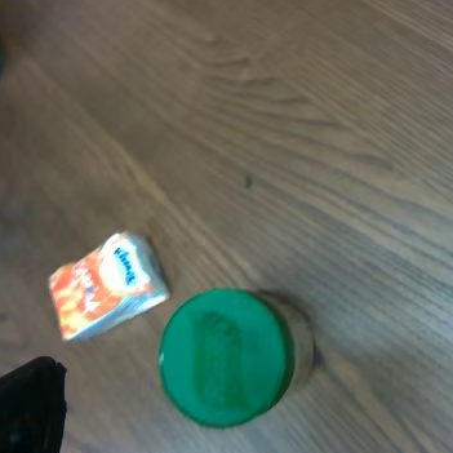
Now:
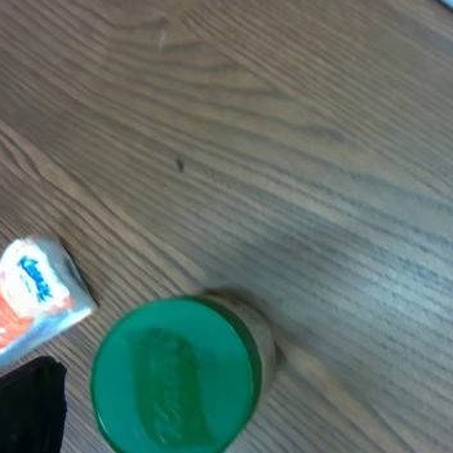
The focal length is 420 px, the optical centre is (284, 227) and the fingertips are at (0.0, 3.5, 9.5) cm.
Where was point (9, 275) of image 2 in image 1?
[107, 261]
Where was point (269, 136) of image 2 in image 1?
[326, 161]
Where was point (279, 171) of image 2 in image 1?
[332, 192]
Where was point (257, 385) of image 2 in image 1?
[289, 368]
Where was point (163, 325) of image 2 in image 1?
[218, 309]
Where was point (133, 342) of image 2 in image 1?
[194, 321]
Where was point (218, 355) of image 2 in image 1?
[259, 338]
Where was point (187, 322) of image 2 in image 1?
[238, 308]
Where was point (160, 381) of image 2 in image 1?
[212, 355]
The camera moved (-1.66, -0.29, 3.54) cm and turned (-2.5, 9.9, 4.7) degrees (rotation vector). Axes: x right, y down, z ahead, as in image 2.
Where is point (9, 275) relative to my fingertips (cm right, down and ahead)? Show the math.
Match in image 1: (107, 261)
Lens distortion: small, but the parallax is too slight for a reliable depth
Depth ≈ 22.7 cm
Right of the camera = (x − centre x) × depth / focal length = (9 − 284) × 22.7 / 420 = -14.9 cm
Down from the camera = (y − centre y) × depth / focal length = (275 − 227) × 22.7 / 420 = 2.6 cm
Offset = (right, down, depth) − fingertips = (-14.9, 2.6, 22.7) − (0.0, 3.5, 9.5) = (-14.9, -0.9, 13.2) cm
Between the fingers? no
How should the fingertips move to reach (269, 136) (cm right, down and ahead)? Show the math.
Match in image 1: (326, 161)
Lens distortion: small
Corrected for the turn = (326, 161) rotated by (2.5, -9.9, -4.7) degrees = (247, 142)
Disparity in x = 247 − 269 = -22 px
Pixels from centre = 247 − 284 = -37 px
Depth = (focal length × move right − pixels from centre × move ahead) / disparity = (420 × (-1.66) − (-37) × 3.54) / (-22) = (-697.2 − (-130.98)) / (-22) = -566.22 / (-22) = 25.7 cm
Right of the camera = (x − centre x) × depth / focal length = (269 − 284) × 25.7 / 420 = -0.9 cm
Down from the camera = (y − centre y) × depth / focal length = (136 − 227) × 25.7 / 420 = -5.6 cm
Offset = (right, down, depth) − fingertips = (-0.9, -5.6, 25.7) − (0.0, 3.5, 9.5) = (-0.9, -9.1, 16.2) cm
Between the fingers? no
